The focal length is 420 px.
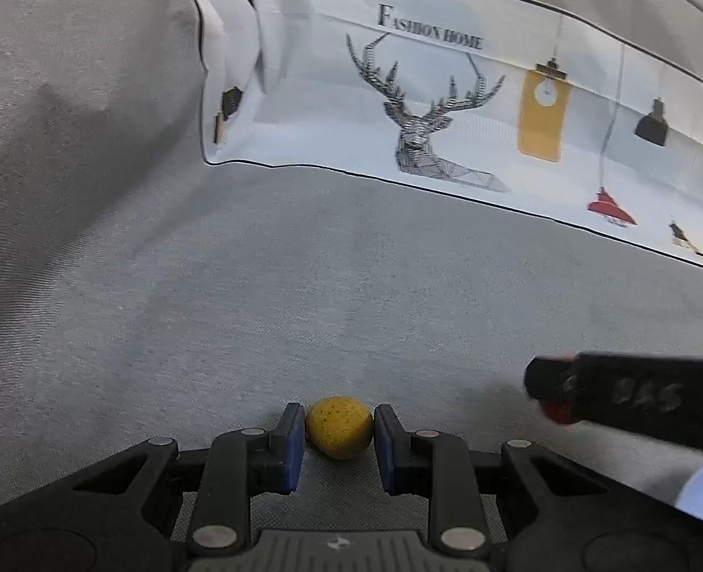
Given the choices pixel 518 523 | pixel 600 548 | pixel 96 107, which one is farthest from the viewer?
pixel 96 107

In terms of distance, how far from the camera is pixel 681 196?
18.49 inches

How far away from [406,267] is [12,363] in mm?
241

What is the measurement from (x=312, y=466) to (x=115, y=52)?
233 mm

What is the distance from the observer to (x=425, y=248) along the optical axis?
0.306 m

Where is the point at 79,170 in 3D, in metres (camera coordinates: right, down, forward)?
(-0.133, -0.059, 0.172)

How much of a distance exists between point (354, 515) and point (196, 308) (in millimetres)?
136

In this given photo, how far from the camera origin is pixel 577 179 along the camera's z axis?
466mm

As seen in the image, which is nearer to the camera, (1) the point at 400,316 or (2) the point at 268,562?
(2) the point at 268,562

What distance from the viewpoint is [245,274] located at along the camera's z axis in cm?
24.8

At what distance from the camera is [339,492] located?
155 millimetres

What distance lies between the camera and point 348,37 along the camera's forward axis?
1.337ft

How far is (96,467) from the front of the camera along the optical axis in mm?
73

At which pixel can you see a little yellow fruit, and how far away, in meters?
[340, 428], 0.140 meters

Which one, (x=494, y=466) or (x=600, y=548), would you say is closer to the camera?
(x=600, y=548)

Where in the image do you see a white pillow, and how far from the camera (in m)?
(468, 103), 0.455 m

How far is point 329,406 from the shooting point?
5.76 inches

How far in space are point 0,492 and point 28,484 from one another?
0.59 inches

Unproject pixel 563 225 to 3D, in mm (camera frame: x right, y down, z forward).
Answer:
(217, -64, 392)
